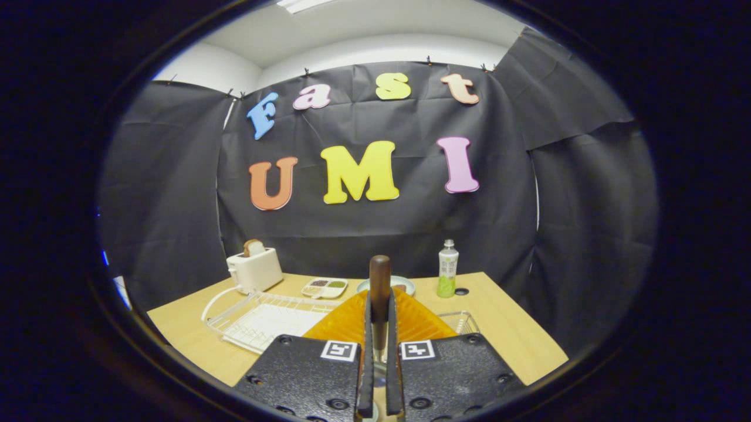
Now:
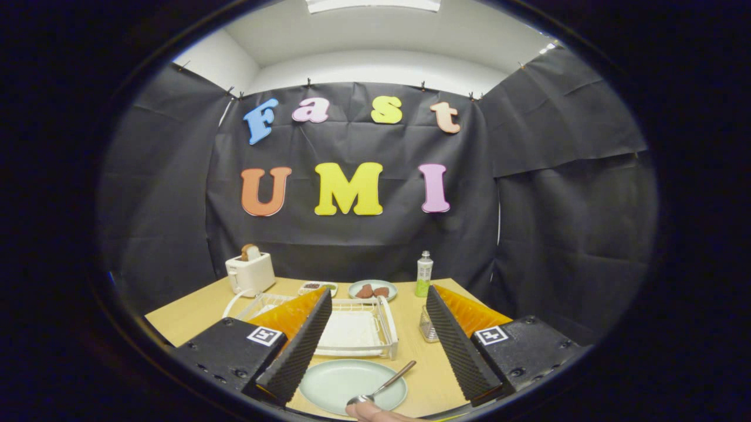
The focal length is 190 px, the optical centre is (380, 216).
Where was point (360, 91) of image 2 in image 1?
[361, 72]
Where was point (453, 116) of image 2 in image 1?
[468, 87]
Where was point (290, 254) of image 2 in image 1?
[301, 249]
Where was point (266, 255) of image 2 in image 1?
[271, 250]
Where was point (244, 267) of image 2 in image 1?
[243, 263]
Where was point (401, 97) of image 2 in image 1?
[406, 72]
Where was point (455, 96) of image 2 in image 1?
[466, 68]
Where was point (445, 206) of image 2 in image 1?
[472, 185]
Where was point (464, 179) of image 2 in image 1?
[493, 153]
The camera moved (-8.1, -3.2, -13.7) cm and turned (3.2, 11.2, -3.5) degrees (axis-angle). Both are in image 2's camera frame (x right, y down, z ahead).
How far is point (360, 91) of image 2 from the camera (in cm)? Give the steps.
Match in image 1: (361, 72)
Lens distortion: too large to triangulate
Estimated depth ≈ 94.5 cm
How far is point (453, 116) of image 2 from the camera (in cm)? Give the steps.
Match in image 1: (468, 87)
Lens distortion: too large to triangulate
Estimated depth ≈ 102.6 cm
